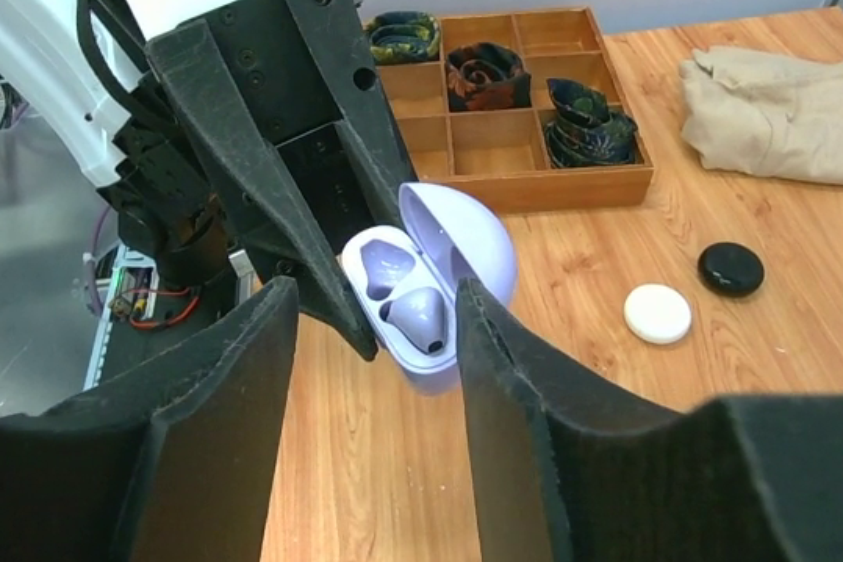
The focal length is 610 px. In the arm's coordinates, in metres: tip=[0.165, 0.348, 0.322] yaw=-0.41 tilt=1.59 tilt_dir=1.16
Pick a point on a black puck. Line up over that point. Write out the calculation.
Black puck: pixel (731, 268)
Going straight down, the gripper lands at: (378, 313)
Gap right in the image: about 0.260 m
Gap up in the image: about 0.205 m
Image right, in the arm's axes = (cos(yaw), sin(yaw)) = (cos(-0.41), sin(-0.41)) = (0.917, -0.399)
Image up, in the arm's axes = (-sin(yaw), cos(yaw)) = (0.399, 0.917)
Move = gap right * image right + gap up * image up = 0.260 * (0.917, -0.399) + 0.205 * (0.399, 0.917) = (0.320, 0.084) m
New position = tip + move = (0.165, 0.348) + (0.320, 0.084) = (0.485, 0.432) m
Distance to move = sqrt(0.320^2 + 0.084^2) = 0.331 m
Lined up before moving (within 0.02 m)? 0.331 >= 0.02, so no
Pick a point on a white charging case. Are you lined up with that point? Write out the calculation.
White charging case: pixel (457, 240)
Going straight down, the gripper lands at: (378, 313)
Gap right in the image: about 0.020 m
Gap up in the image: about 0.009 m
Image right, in the arm's axes = (cos(yaw), sin(yaw)) = (cos(-0.41), sin(-0.41)) = (0.917, -0.399)
Image up, in the arm's axes = (-sin(yaw), cos(yaw)) = (0.399, 0.917)
Move = gap right * image right + gap up * image up = 0.020 * (0.917, -0.399) + 0.009 * (0.399, 0.917) = (0.022, 0.000) m
New position = tip + move = (0.165, 0.348) + (0.022, 0.000) = (0.187, 0.348) m
Distance to move = sqrt(0.022^2 + 0.000^2) = 0.022 m
Lined up (within 0.02 m)? 0.022 >= 0.02, so no
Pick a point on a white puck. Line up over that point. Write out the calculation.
White puck: pixel (659, 312)
Going straight down, the gripper lands at: (378, 313)
Gap right in the image: about 0.193 m
Gap up in the image: about 0.168 m
Image right, in the arm's axes = (cos(yaw), sin(yaw)) = (cos(-0.41), sin(-0.41)) = (0.917, -0.399)
Image up, in the arm's axes = (-sin(yaw), cos(yaw)) = (0.399, 0.917)
Move = gap right * image right + gap up * image up = 0.193 * (0.917, -0.399) + 0.168 * (0.399, 0.917) = (0.244, 0.077) m
New position = tip + move = (0.165, 0.348) + (0.244, 0.077) = (0.409, 0.425) m
Distance to move = sqrt(0.244^2 + 0.077^2) = 0.256 m
Lined up before moving (within 0.02 m)? 0.256 >= 0.02, so no
